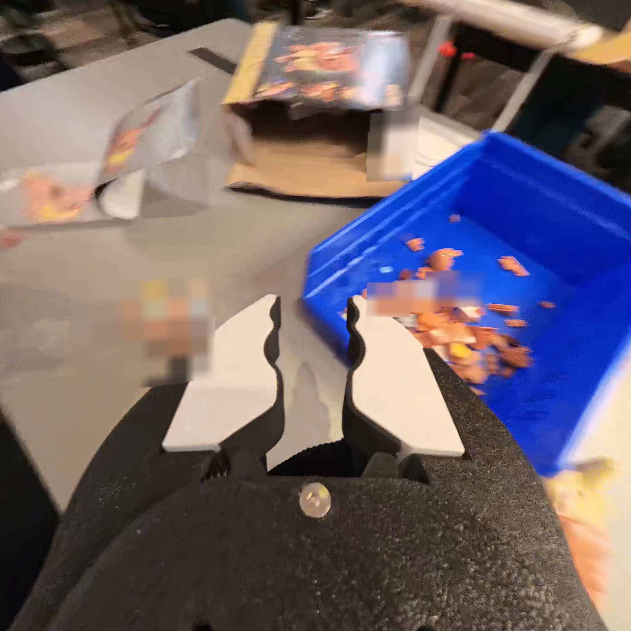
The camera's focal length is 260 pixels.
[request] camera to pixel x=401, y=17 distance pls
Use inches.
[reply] 109.3 in.
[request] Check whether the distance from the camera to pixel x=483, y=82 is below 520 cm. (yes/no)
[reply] Yes.
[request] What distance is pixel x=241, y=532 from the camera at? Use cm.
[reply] 4.5 cm.
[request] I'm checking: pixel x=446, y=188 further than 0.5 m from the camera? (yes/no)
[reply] No.
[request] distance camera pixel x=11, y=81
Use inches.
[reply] 54.6 in.
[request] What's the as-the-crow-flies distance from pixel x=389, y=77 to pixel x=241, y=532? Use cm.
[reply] 55.1 cm.
